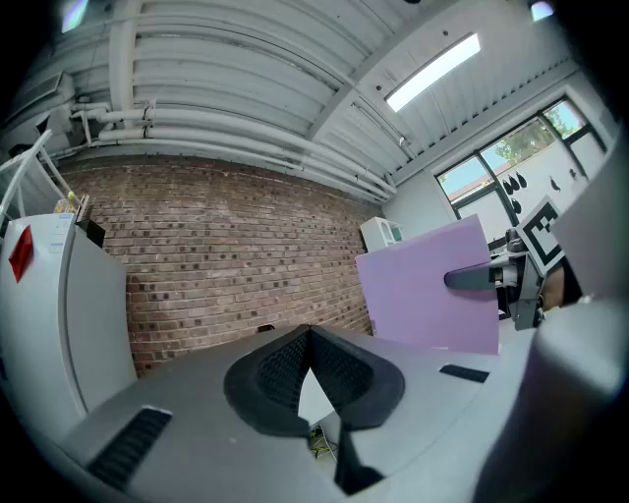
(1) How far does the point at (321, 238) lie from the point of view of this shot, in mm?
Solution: Depth: 1559 mm.
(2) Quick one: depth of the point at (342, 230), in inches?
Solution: Around 71.3 in.
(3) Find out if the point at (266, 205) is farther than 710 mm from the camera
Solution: Yes
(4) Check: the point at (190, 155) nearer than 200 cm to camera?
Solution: Yes
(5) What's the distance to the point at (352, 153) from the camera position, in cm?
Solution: 193.6 cm from the camera.
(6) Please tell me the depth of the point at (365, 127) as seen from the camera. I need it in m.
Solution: 1.536 m or so.
